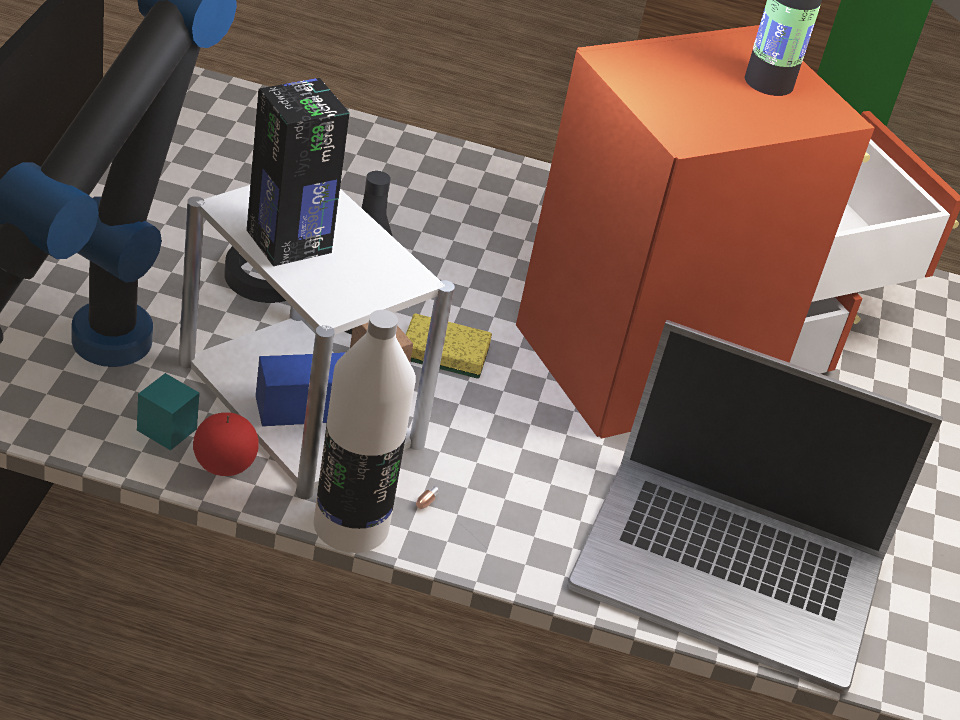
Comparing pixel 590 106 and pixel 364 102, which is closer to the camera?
pixel 590 106

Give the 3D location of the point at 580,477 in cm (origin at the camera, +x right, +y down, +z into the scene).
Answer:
(12.3, 14.4, 210.9)

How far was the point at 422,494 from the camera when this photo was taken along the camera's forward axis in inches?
79.72

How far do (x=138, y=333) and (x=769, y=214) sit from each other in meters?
0.783

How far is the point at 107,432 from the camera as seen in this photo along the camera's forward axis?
2.041 meters

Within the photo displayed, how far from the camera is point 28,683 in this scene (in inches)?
107.93

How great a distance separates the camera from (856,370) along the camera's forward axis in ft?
7.724

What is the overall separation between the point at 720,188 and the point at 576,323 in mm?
296

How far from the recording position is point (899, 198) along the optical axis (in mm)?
2288

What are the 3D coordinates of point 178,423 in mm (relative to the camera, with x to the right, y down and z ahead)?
(-354, 75, 2020)

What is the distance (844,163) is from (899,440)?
332 millimetres

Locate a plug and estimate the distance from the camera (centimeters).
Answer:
(427, 498), 202.0 centimeters

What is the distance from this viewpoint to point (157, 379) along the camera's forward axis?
203.6 cm

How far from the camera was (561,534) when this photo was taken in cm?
203.1

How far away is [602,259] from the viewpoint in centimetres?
207.5

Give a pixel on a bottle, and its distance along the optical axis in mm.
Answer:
[364, 439], 1842 mm

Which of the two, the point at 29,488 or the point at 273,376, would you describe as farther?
the point at 29,488

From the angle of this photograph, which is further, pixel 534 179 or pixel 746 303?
pixel 534 179

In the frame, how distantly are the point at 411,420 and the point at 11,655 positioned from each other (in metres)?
1.009
